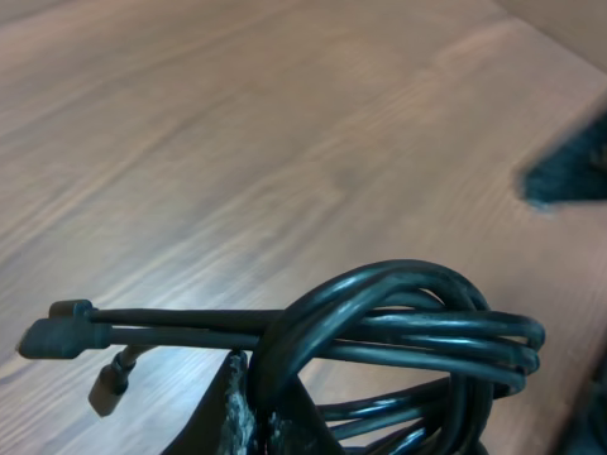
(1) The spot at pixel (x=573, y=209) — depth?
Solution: Roughly 21.3 inches.
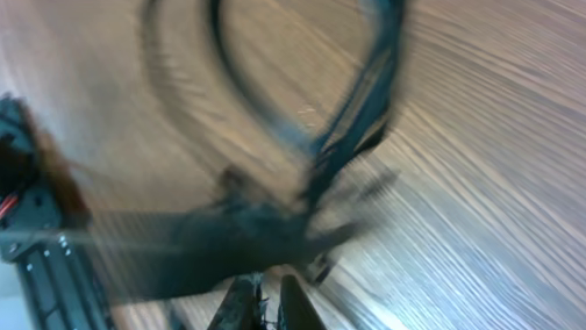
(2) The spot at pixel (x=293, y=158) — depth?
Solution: Roughly 15.7 inches.
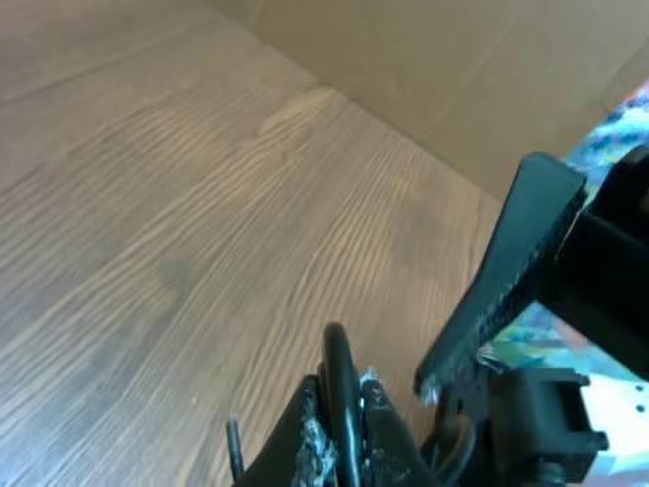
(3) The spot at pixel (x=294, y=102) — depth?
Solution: Roughly 29.1 inches.
